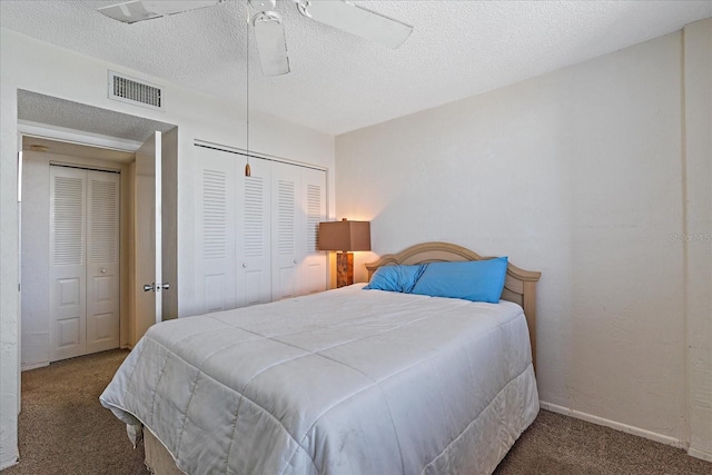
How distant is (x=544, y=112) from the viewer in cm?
251

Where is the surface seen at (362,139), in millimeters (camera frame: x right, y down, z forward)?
(65, -1032, 3691)

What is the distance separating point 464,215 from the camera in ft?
9.55

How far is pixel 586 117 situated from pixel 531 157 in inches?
16.0

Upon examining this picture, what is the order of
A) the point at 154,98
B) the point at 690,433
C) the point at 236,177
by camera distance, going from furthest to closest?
the point at 236,177
the point at 154,98
the point at 690,433

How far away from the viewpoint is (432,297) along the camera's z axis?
2559 mm

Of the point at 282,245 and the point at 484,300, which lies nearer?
the point at 484,300

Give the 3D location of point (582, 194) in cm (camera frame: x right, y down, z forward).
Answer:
(151, -29, 234)

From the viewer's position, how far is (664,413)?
204 cm

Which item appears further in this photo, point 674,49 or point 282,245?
point 282,245

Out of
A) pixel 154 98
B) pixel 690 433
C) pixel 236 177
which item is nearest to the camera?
pixel 690 433

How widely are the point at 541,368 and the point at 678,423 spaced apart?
73 centimetres

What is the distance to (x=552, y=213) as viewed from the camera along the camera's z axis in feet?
8.09

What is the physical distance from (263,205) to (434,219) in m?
1.60

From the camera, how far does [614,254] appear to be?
2213 millimetres

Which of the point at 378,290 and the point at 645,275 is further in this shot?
the point at 378,290

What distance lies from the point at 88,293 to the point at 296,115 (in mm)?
2925

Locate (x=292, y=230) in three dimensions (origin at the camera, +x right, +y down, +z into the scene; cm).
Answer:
(-65, -7, 358)

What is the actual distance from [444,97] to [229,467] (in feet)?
9.33

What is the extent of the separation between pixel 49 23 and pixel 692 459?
4.22 meters

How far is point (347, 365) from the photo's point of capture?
1243 mm

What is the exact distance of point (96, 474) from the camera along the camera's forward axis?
1.82 m

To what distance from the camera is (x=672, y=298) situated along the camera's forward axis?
2.03 meters
